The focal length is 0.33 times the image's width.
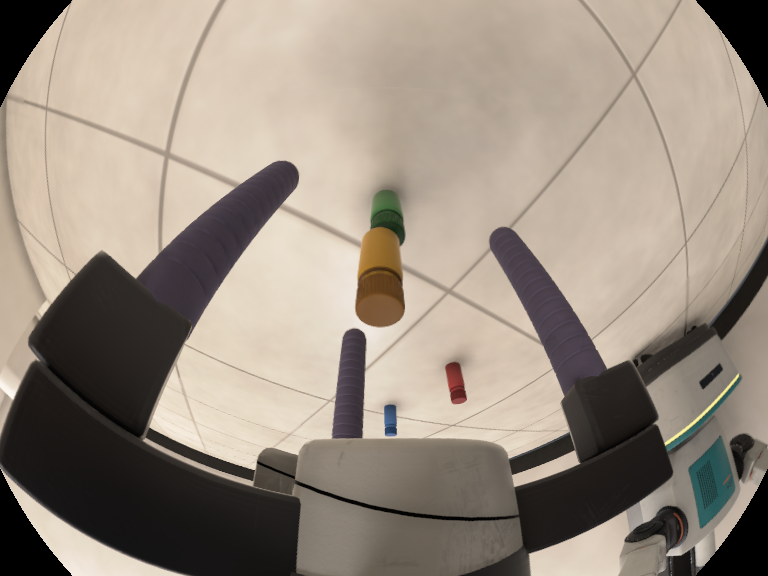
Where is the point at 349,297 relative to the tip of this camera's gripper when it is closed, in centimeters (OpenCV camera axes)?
(-3.3, 2.7, 11.3)

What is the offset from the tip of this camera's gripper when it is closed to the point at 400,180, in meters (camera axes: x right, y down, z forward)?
(0.013, -0.062, 0.038)

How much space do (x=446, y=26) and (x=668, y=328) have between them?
751 millimetres

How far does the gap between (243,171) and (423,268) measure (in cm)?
17.7

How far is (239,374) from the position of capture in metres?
0.37

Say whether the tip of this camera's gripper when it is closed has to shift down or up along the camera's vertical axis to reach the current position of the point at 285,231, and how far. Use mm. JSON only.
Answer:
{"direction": "up", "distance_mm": 30}

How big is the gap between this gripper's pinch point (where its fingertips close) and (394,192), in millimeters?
67

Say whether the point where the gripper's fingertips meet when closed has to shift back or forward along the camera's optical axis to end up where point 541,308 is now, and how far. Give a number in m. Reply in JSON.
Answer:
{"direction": "back", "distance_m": 0.060}

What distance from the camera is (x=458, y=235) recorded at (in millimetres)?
208

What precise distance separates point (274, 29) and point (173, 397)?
2.679ft

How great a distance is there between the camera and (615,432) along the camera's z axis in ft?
0.13

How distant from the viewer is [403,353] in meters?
0.32

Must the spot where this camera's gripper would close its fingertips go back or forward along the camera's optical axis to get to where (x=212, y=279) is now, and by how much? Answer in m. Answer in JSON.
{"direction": "back", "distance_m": 0.093}

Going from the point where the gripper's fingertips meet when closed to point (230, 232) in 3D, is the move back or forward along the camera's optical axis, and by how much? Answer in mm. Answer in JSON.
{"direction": "back", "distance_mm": 85}

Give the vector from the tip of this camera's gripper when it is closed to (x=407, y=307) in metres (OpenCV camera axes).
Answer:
(0.025, 0.038, 0.123)

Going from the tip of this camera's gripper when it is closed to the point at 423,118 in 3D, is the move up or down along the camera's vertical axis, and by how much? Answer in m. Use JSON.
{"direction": "up", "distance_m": 0.098}

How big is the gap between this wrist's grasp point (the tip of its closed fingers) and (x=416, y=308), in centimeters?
13.5

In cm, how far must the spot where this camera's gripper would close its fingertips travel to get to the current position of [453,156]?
9.6

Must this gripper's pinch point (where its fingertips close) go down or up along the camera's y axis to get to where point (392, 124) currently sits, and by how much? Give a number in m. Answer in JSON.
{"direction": "up", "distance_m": 0.094}

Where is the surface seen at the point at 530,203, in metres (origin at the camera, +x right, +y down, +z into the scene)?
(0.125, -0.072, 0.185)
